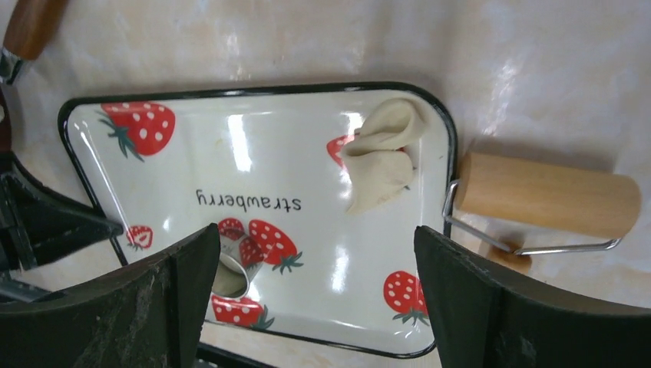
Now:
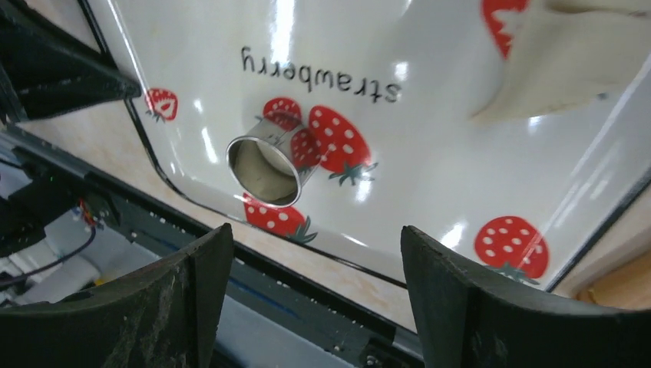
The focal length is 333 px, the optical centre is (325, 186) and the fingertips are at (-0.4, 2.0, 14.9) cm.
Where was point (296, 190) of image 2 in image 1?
[246, 283]
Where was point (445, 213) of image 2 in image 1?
[358, 280]
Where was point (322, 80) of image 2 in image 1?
[252, 203]
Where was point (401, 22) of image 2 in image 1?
[288, 162]
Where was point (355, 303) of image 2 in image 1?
out of view
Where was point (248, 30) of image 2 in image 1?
[198, 179]
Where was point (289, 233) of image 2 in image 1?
[252, 322]
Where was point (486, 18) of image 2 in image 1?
[332, 157]
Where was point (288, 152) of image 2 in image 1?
[237, 255]
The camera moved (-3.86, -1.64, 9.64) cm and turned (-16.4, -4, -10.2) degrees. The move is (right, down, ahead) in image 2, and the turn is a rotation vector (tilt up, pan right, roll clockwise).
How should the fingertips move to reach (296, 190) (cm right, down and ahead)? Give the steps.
Match in image 1: (246, 283)
Lens distortion: small
With the camera's turn undone = (246, 283) rotated by (16.4, 4, 10.2) degrees = (266, 172)
Parallax in x = 266 - 296 = -30 px
Pixels from centre = 266 - 325 = -59 px
Depth = (focal length × move right - pixels from centre × move ahead) / parallax = (333 × (-3.86) - (-59) × 9.64) / (-30) = (-1285.38 - (-568.76)) / (-30) = -716.62 / (-30) = 23.9 cm
Right of the camera = (x - centre x) × depth / focal length = (296 - 325) × 23.9 / 333 = -2.1 cm
Down from the camera = (y - centre y) × depth / focal length = (190 - 186) × 23.9 / 333 = 0.3 cm
From the fingertips = (right, down, depth) - fingertips = (-2.1, 0.3, 23.9) - (-0.4, 2.0, 14.9) = (-1.7, -1.7, 9.0) cm
If I closed now, would that point be between the fingertips? no
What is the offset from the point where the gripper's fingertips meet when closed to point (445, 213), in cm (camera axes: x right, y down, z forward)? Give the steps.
Match in image 1: (358, 280)
Lens distortion: small
With the camera's turn undone = (358, 280) rotated by (16.4, 4, 10.2) degrees = (372, 189)
Parallax in x = 372 - 445 = -73 px
Pixels from centre = 372 - 325 = 47 px
Depth = (focal length × move right - pixels from centre × move ahead) / parallax = (333 × (-3.86) - 47 × 9.64) / (-73) = (-1285.38 - 453.08) / (-73) = -1738.46 / (-73) = 23.8 cm
Right of the camera = (x - centre x) × depth / focal length = (445 - 325) × 23.8 / 333 = 8.6 cm
Down from the camera = (y - centre y) × depth / focal length = (213 - 186) × 23.8 / 333 = 1.9 cm
From the fingertips = (right, down, depth) - fingertips = (8.6, 1.9, 23.8) - (-0.4, 2.0, 14.9) = (9.0, -0.1, 8.9) cm
If I closed now, would that point be between the fingertips? no
